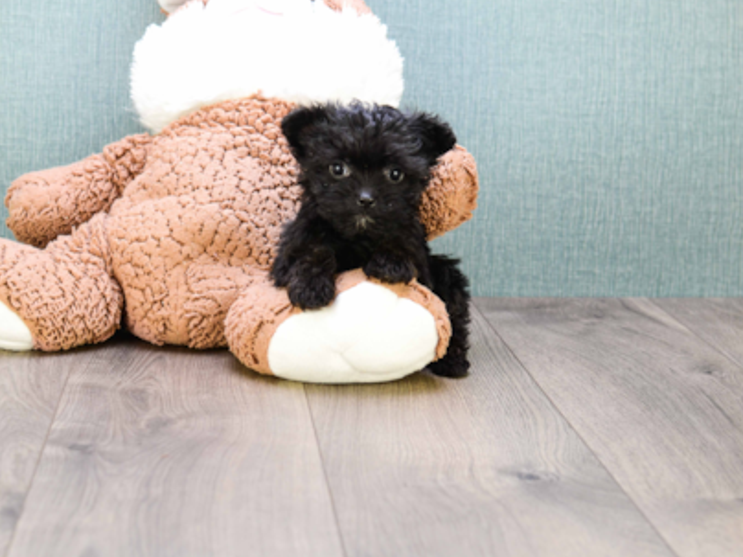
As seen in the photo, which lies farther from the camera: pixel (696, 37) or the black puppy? pixel (696, 37)
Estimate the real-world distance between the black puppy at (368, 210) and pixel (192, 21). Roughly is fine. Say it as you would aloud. twenty-seven centimetres
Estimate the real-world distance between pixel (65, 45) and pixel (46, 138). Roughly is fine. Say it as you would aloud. nine centimetres
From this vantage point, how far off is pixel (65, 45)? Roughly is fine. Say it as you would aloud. one hundred thirty-five centimetres
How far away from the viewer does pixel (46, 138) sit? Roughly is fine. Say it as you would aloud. one hundred thirty-six centimetres
